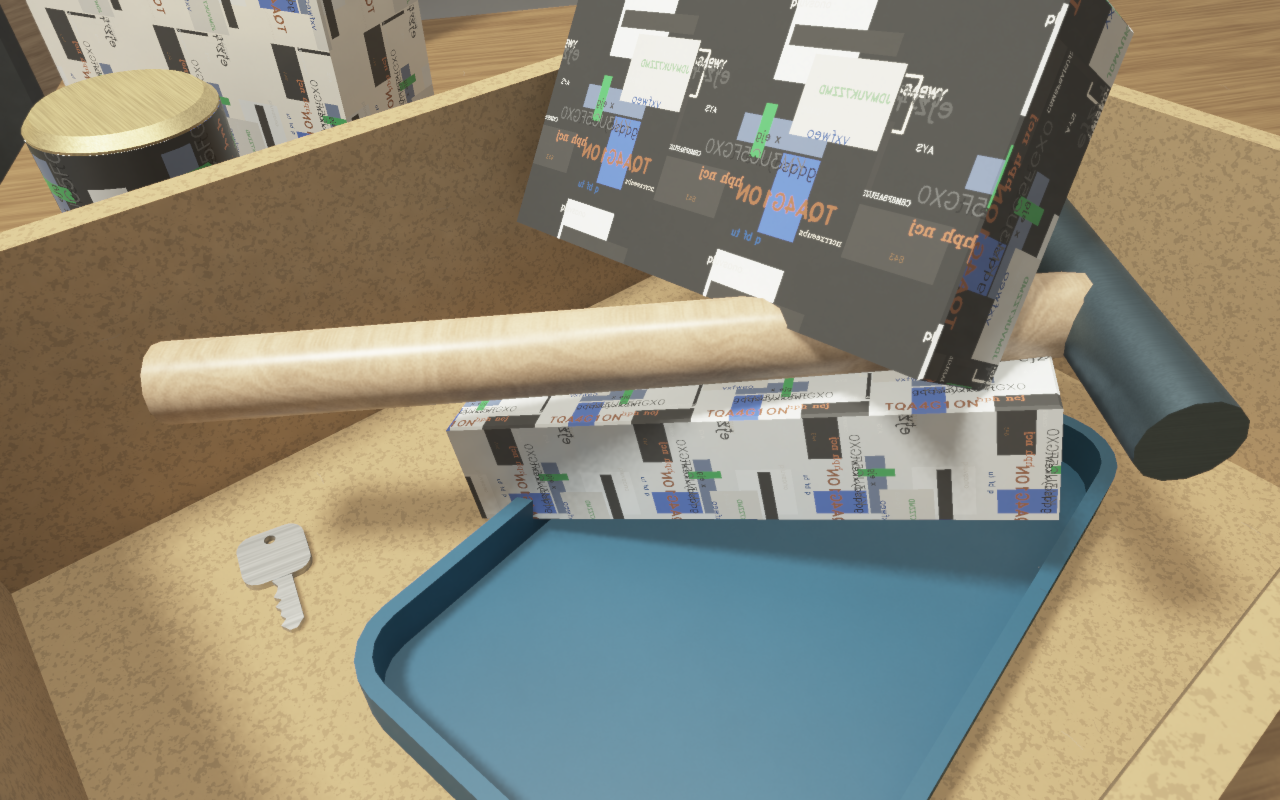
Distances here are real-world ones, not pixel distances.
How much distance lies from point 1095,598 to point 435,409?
0.258 meters

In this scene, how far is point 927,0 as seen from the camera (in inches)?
8.70

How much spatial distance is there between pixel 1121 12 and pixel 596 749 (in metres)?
0.749

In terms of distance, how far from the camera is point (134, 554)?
0.312 m

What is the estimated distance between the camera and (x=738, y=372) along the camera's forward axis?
0.820 feet

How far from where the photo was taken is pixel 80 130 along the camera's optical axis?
0.297 meters

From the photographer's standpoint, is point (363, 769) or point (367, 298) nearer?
point (363, 769)

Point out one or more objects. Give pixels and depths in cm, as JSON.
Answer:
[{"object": "key", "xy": [277, 568], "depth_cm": 30.3}, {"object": "box", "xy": [775, 450], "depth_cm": 26.4}]

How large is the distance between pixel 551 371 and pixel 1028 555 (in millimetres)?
181

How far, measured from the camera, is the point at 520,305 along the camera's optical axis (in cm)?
38.9

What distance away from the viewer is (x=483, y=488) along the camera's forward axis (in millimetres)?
306

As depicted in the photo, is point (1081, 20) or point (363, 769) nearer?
point (1081, 20)

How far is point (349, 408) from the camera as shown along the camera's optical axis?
0.256m

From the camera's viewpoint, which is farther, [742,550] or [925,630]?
[742,550]

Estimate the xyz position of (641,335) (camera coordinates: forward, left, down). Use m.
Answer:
(0.246, 0.000, -0.018)

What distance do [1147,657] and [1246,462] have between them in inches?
4.28

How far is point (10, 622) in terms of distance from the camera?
0.276 m

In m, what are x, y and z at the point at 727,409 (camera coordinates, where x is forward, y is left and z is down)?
(0.266, -0.027, 0.003)
